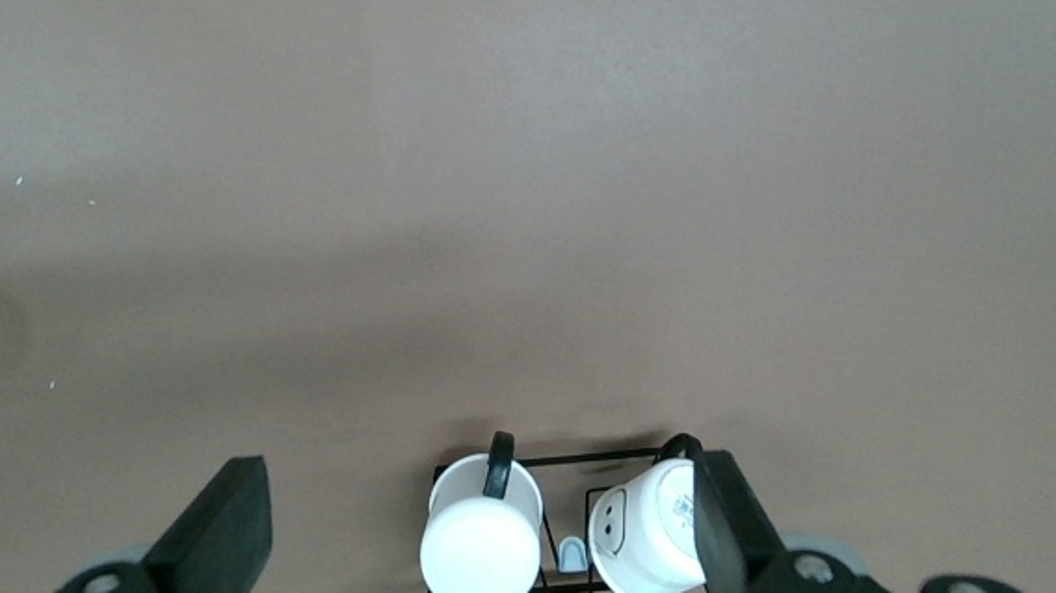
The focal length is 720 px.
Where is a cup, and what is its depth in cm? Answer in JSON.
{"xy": [478, 553], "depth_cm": 51.4}
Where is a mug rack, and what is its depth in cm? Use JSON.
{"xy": [590, 592], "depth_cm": 64.5}
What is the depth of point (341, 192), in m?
0.630
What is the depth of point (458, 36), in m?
0.617
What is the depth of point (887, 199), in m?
0.644
